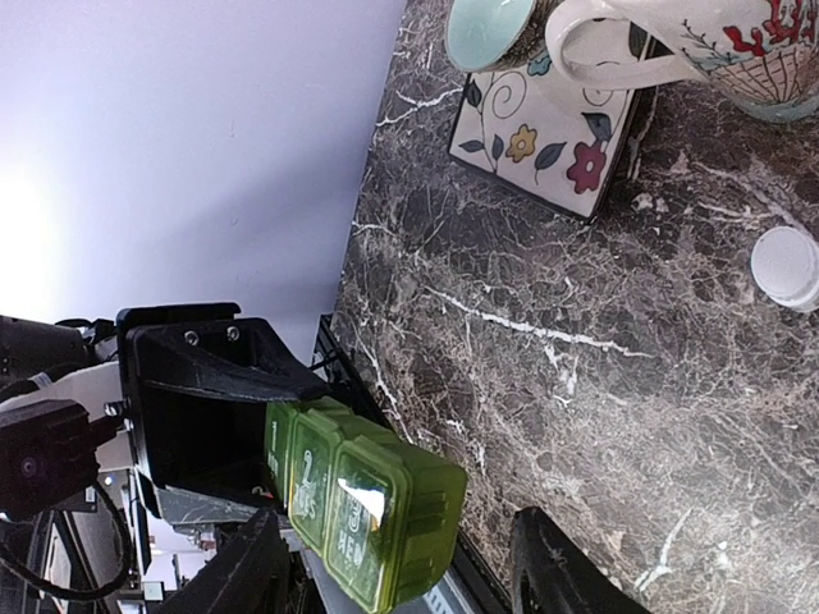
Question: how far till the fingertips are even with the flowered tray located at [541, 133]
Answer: roughly 0.287 meters

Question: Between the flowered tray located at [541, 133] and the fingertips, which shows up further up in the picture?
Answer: the flowered tray located at [541, 133]

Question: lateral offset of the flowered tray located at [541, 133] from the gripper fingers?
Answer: right by 0.114 meters

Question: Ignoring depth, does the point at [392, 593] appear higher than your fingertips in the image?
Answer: no

